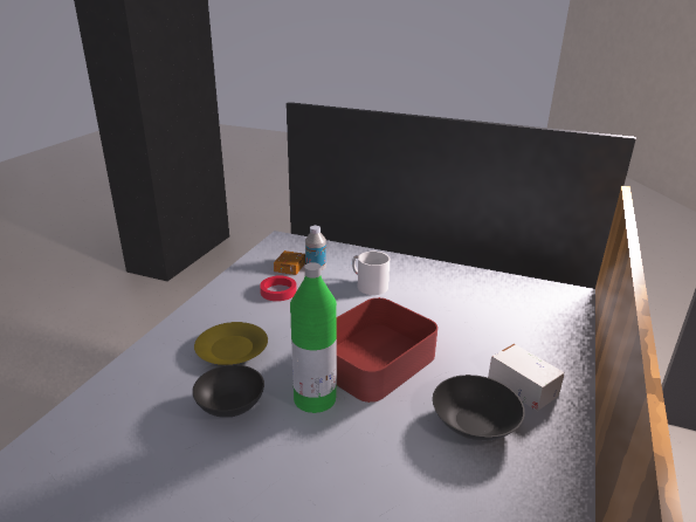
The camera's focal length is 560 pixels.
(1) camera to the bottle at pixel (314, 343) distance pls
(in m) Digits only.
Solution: 1.052
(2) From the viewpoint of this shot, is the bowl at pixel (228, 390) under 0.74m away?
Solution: No.
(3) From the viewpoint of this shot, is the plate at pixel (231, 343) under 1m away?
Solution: No.
